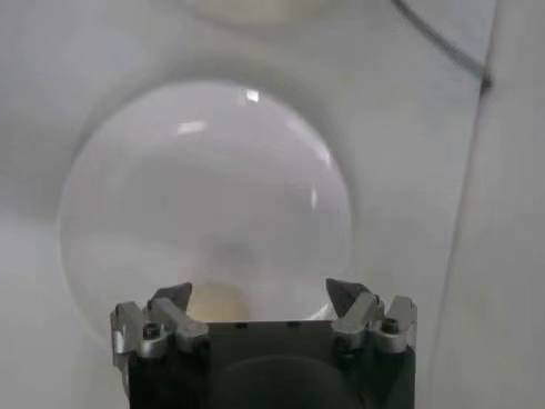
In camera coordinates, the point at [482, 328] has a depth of 0.49 m.
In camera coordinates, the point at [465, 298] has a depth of 0.48 m.
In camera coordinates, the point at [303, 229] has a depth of 0.42 m.
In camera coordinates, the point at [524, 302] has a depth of 0.50 m.
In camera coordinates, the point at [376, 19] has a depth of 0.47 m.
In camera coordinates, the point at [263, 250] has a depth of 0.41 m.
